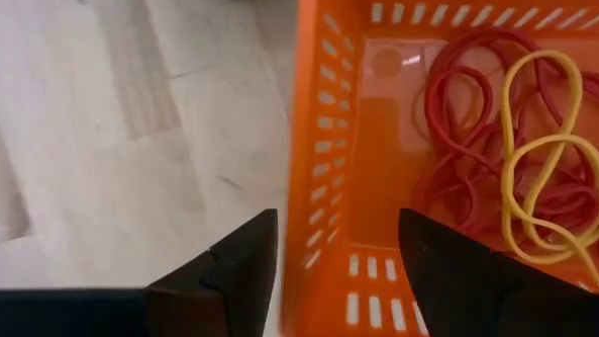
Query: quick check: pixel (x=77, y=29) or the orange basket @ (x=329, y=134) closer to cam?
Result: orange basket @ (x=329, y=134)
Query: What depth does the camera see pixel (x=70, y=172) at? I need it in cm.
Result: 16.0
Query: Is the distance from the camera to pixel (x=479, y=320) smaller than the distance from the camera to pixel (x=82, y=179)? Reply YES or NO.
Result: YES.
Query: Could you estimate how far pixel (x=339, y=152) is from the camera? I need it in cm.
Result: 11.2
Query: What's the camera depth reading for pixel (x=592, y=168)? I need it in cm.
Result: 11.2
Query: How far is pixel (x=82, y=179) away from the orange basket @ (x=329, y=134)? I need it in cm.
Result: 13.1
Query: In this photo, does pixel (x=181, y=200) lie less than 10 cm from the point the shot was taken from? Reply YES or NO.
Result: NO.
